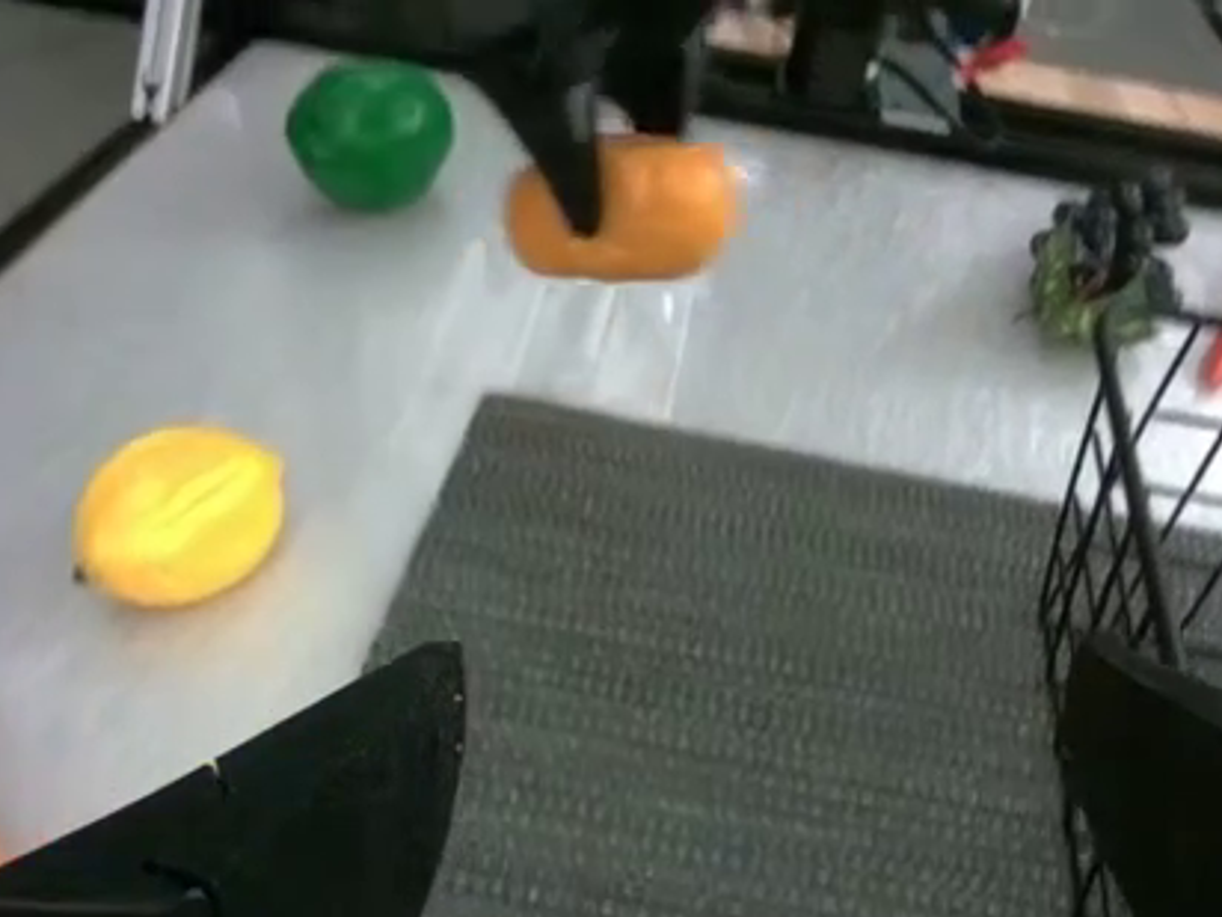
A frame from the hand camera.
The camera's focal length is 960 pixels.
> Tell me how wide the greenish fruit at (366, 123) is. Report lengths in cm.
7.7
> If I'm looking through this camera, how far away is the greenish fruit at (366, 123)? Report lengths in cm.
45.1
